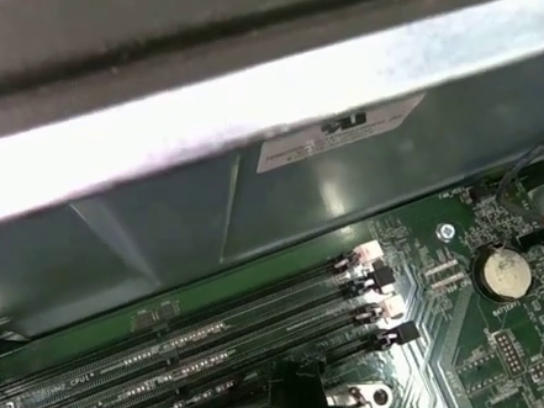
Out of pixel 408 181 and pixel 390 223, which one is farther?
pixel 390 223

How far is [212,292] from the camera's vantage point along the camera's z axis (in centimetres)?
18.4

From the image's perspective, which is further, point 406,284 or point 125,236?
point 406,284

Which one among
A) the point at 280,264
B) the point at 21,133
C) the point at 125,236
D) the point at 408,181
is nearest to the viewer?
the point at 21,133

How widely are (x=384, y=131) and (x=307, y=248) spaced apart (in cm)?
10.1

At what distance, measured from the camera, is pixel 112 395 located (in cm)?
16.9

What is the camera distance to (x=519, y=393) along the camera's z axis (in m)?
0.189

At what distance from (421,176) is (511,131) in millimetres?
31

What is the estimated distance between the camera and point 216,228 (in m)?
0.122

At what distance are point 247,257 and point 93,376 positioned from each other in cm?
6.8

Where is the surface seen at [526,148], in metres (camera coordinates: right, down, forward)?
(0.101, -0.022, 0.195)

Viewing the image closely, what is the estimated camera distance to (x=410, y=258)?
7.81 inches

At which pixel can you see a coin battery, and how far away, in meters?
(502,271), 0.195 meters

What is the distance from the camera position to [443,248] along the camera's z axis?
0.202 metres

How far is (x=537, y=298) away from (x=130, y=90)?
0.207 metres

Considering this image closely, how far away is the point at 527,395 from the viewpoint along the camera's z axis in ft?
0.622

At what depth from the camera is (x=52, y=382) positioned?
0.549 ft

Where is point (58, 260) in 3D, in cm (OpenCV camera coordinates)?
(-4.7, 1.3, 10.8)
